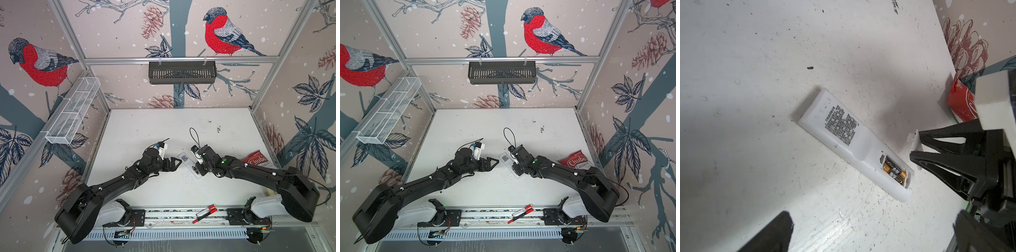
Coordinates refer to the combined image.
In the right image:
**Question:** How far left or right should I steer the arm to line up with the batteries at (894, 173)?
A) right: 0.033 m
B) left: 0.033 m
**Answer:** A

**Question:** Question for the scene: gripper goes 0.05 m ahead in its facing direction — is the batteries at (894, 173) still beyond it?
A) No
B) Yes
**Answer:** B

